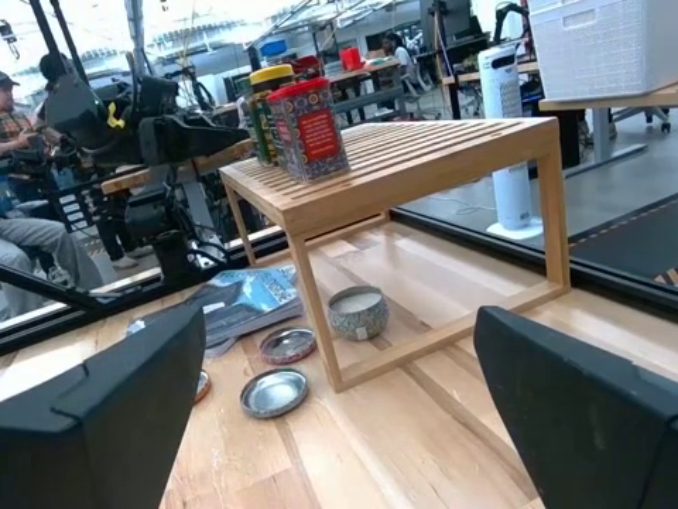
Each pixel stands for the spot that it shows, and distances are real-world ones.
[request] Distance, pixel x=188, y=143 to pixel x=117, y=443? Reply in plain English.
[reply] I'd say 535 mm.
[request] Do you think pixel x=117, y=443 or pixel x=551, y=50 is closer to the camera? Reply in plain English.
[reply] pixel x=117, y=443
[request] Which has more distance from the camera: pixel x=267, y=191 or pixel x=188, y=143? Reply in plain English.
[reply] It would be pixel x=188, y=143.
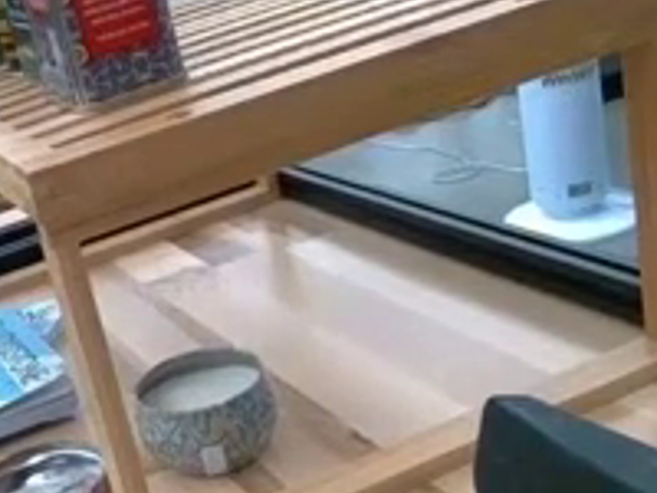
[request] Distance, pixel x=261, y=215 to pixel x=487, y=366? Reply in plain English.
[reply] I'd say 288 mm.
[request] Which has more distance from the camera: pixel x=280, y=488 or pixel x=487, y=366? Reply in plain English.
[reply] It would be pixel x=487, y=366.
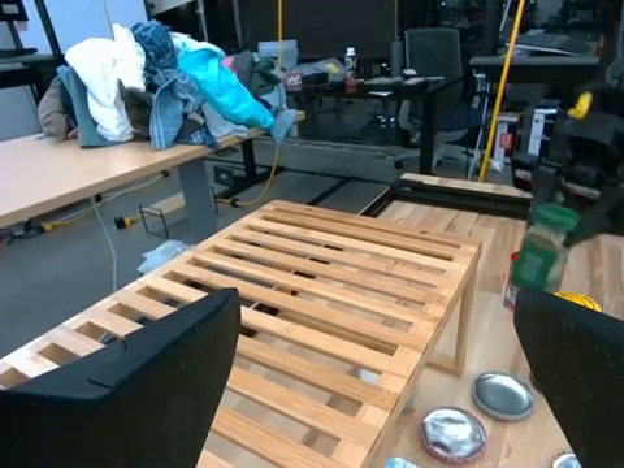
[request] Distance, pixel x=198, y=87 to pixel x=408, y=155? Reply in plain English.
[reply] I'd say 2100 mm.
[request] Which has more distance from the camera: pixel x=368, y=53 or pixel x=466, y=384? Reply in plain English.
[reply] It would be pixel x=368, y=53.
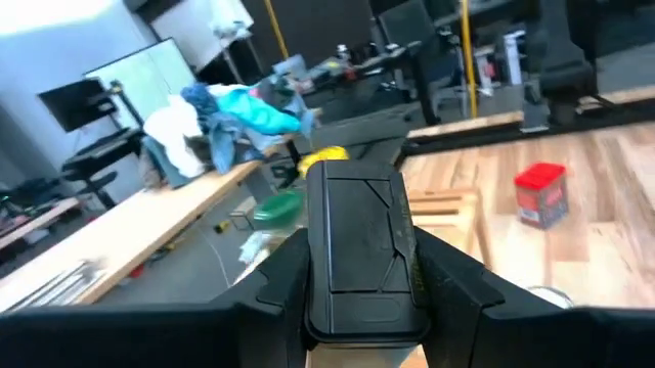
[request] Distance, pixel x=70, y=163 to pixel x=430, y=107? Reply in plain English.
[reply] I'd say 2603 mm.
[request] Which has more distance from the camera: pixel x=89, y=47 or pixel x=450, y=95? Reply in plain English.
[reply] It would be pixel x=89, y=47.
